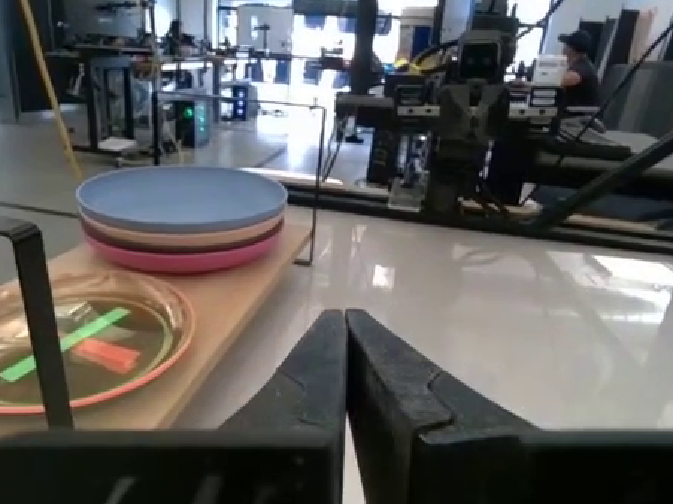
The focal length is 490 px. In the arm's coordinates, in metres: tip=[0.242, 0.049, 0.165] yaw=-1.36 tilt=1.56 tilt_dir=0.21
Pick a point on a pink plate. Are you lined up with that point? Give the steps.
Pink plate: at (185, 257)
Going straight down, the gripper lands: below the picture
Error right in the picture ≈ -0.104 m
Error up in the picture ≈ 0.281 m
Picture right, in the arm's axes = (cos(yaw), sin(yaw)) = (cos(-1.36), sin(-1.36)) = (0.209, -0.978)
Picture up, in the arm's axes = (-sin(yaw), cos(yaw)) = (0.978, 0.209)
Move = error right * picture right + error up * picture up = -0.104 * (0.209, -0.978) + 0.281 * (0.978, 0.209) = (0.253, 0.160) m
Goal = tip + move = (0.242, 0.049) + (0.253, 0.160) = (0.495, 0.209) m
Length of the move = sqrt(0.253^2 + 0.160^2) = 0.299 m
Lined up (within 0.02 m)? 0.299 >= 0.02, so no
